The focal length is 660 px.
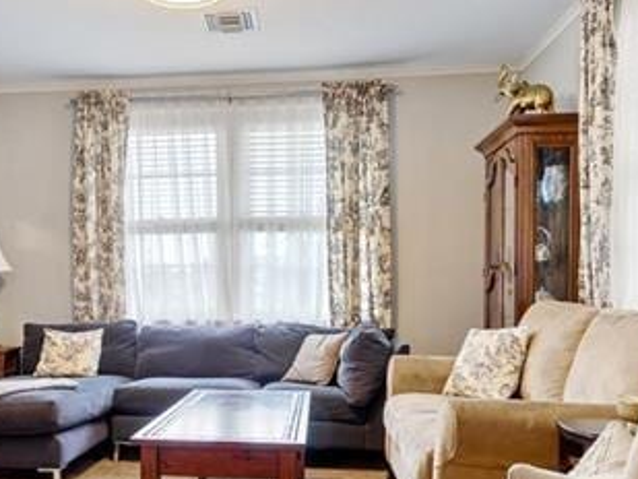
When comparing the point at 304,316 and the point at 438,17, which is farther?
the point at 304,316

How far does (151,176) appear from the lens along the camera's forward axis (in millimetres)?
5192

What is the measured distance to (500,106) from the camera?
525 centimetres

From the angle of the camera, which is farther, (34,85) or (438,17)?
(34,85)

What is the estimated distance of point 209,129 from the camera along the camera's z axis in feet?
17.1

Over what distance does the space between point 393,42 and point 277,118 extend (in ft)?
3.45

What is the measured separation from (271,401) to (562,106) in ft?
8.42

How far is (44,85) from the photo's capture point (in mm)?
5214

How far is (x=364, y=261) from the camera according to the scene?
5019 millimetres

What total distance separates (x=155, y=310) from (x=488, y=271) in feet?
8.12

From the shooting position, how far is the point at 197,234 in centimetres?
514

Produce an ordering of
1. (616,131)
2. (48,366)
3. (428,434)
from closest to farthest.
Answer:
(428,434), (616,131), (48,366)

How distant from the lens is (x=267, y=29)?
4297mm

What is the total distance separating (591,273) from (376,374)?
50.8 inches

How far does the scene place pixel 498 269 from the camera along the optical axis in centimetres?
426

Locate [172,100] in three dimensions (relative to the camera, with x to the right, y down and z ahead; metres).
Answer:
(-1.17, -1.09, 5.22)

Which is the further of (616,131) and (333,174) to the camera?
(333,174)

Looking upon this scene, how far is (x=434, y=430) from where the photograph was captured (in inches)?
104

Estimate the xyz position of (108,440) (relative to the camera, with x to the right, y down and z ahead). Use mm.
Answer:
(-1407, 1343, 4171)

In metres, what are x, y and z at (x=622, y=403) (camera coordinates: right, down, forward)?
(0.72, 0.40, 1.68)

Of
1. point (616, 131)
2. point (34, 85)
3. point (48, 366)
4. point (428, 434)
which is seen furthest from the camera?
point (34, 85)

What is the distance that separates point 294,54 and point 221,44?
0.55 metres

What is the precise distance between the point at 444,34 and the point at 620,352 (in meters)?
2.66
